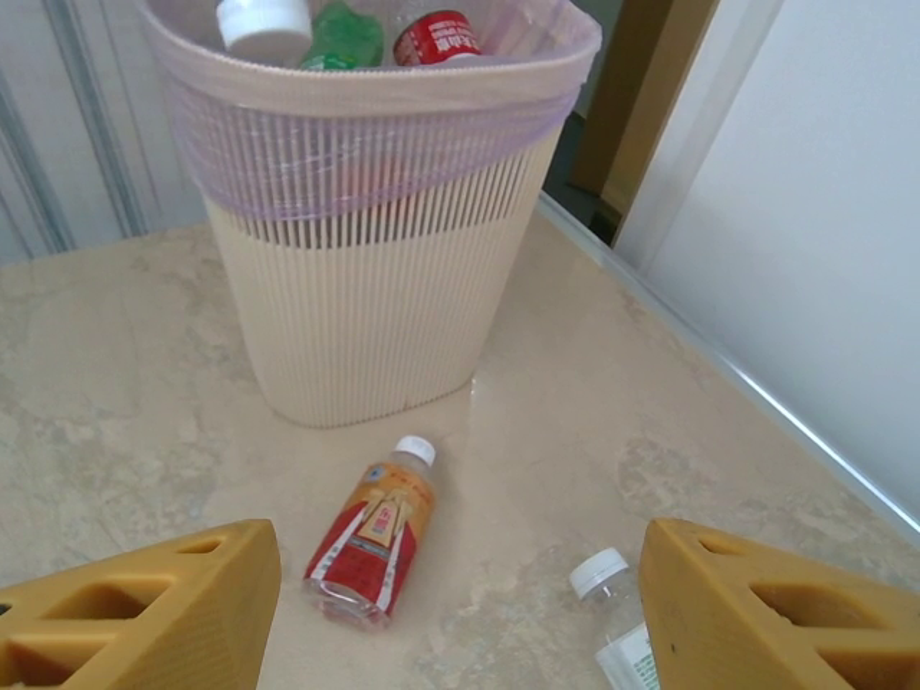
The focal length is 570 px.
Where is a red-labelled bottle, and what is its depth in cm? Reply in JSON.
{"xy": [434, 36], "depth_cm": 40.6}
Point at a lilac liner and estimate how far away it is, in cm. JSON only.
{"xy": [360, 137], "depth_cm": 26.3}
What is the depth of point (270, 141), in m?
0.261
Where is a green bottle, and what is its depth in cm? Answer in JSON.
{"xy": [338, 36], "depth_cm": 41.7}
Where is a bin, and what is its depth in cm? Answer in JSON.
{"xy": [374, 288], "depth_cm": 35.1}
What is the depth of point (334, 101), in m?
0.246
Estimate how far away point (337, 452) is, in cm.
45.6
